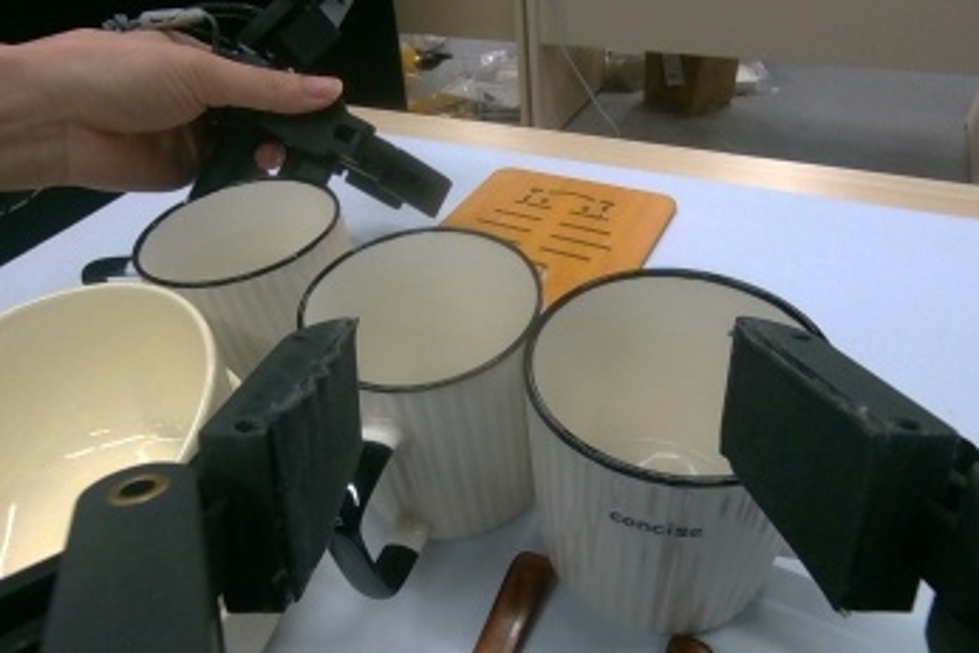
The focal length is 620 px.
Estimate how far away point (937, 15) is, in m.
1.29
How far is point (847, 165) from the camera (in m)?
1.71
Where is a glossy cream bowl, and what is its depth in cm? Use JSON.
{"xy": [72, 391], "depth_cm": 21.7}
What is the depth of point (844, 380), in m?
0.08
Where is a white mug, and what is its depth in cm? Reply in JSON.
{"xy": [663, 544], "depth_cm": 16.7}
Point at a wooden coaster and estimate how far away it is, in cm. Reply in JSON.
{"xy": [584, 224], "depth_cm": 40.2}
